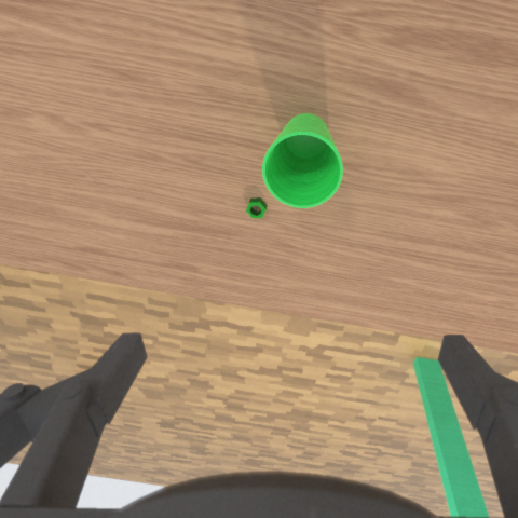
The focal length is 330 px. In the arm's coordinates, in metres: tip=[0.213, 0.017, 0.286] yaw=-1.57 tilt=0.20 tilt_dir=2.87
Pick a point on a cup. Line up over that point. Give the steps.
Cup: at (303, 163)
Spot straight below the gripper: (313, 97)
Gap right in the picture ≈ -0.010 m
Gap up in the picture ≈ -0.071 m
Picture right, in the arm's axes = (cos(yaw), sin(yaw)) = (cos(-1.57), sin(-1.57)) = (0.001, -1.000)
Picture up, in the arm's axes = (-sin(yaw), cos(yaw)) = (1.000, 0.001)
Move = gap right · picture right + gap up · picture up = -0.010 · (0.001, -1.000) + (-0.071) · (1.000, 0.001) = (-0.071, 0.010) m
Target = tip + move = (0.213, 0.017) + (-0.071, 0.010) = (0.142, 0.027) m
Distance to move = √((-0.071)² + 0.010²) = 0.072 m
Already lined up (within 0.02 m)? 0.072 ≥ 0.02, so no
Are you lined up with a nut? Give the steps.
Nut: at (258, 203)
Spot straight below the gripper: (313, 97)
Gap right in the picture ≈ -0.073 m
Gap up in the picture ≈ -0.130 m
Picture right, in the arm's axes = (cos(yaw), sin(yaw)) = (cos(-1.57), sin(-1.57)) = (0.001, -1.000)
Picture up, in the arm's axes = (-sin(yaw), cos(yaw)) = (1.000, 0.001)
Move = gap right · picture right + gap up · picture up = -0.073 · (0.001, -1.000) + (-0.130) · (1.000, 0.001) = (-0.130, 0.073) m
Target = tip + move = (0.213, 0.017) + (-0.130, 0.073) = (0.083, 0.090) m
Distance to move = √((-0.130)² + 0.073²) = 0.149 m
Lined up (within 0.02 m)? 0.149 ≥ 0.02, so no
